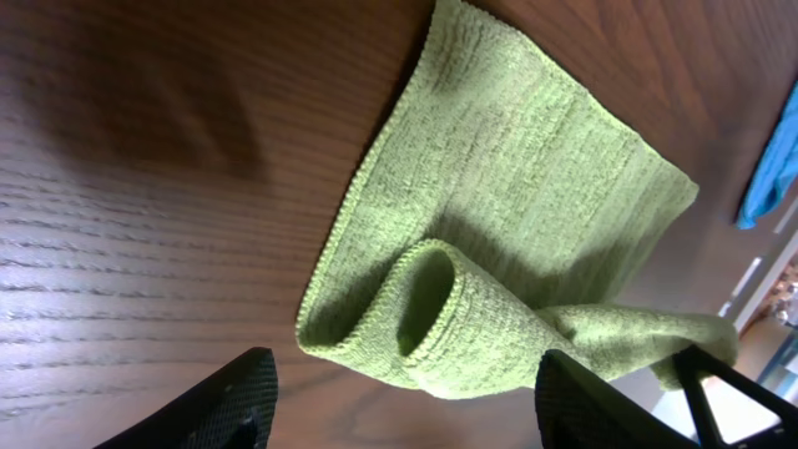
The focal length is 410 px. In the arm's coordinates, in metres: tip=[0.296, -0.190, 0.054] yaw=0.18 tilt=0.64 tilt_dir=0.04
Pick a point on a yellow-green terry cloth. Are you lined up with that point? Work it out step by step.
Yellow-green terry cloth: at (514, 201)
Spot straight below the gripper: (285, 241)
Error right in the image ~ 0.116 m
Error up in the image ~ -0.016 m, ignoring height (the point only appears above the landing spot because of the viewpoint)
Image right, in the arm's axes = (cos(yaw), sin(yaw)) = (cos(0.18), sin(0.18)) = (0.984, 0.179)
Image up, in the arm's axes = (-sin(yaw), cos(yaw)) = (-0.179, 0.984)
Move = error right * image right + error up * image up = 0.116 * (0.984, 0.179) + (-0.016) * (-0.179, 0.984) = (0.117, 0.005) m
Target = tip + move = (0.296, -0.190) + (0.117, 0.005) = (0.413, -0.185) m
Distance to move = sqrt(0.117**2 + 0.005**2) = 0.117 m
Lined up (within 0.02 m)? 0.117 >= 0.02, so no
